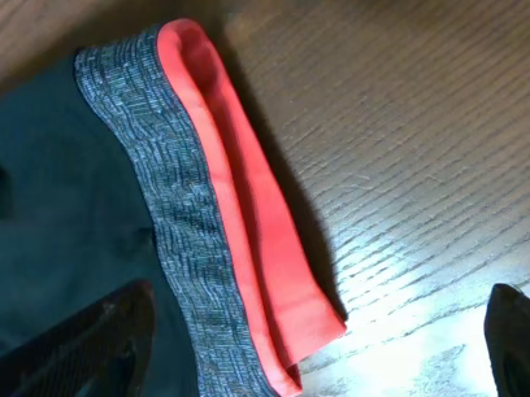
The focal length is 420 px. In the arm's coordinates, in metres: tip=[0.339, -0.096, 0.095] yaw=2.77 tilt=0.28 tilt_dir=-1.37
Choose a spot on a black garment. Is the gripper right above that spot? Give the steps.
Black garment: pixel (31, 239)
Going straight down, the gripper lands at: (356, 193)
Error right in the picture ≈ -0.176 m
Error up in the picture ≈ -0.034 m
Picture right, in the arm's axes = (cos(yaw), sin(yaw)) = (cos(2.77), sin(2.77)) = (-0.932, 0.363)
Picture up, in the arm's axes = (-sin(yaw), cos(yaw)) = (-0.363, -0.932)
Move = error right × picture right + error up × picture up = -0.176 × (-0.932, 0.363) + (-0.034) × (-0.363, -0.932) = (0.176, -0.032) m
Goal = tip + move = (0.339, -0.096) + (0.176, -0.032) = (0.515, -0.128) m
Distance to move = √(0.176² + (-0.032)²) = 0.179 m
Lined up (within 0.02 m)? 0.179 ≥ 0.02, so no
